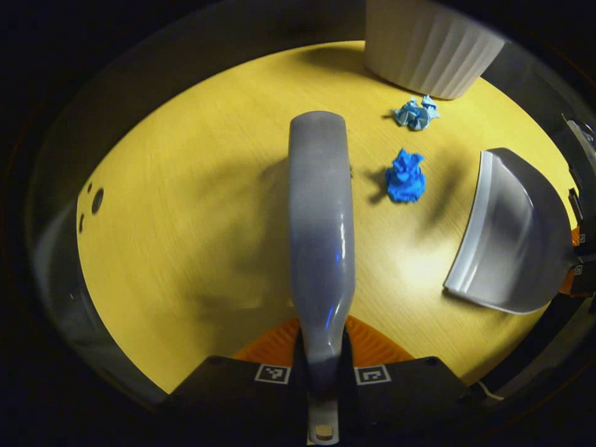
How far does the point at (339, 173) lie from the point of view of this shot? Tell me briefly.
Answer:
The depth of the point at (339, 173) is 9.8 centimetres.
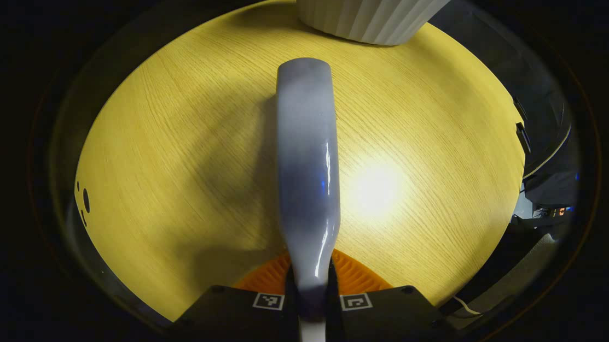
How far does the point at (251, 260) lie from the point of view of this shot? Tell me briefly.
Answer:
The depth of the point at (251, 260) is 15.7 centimetres.
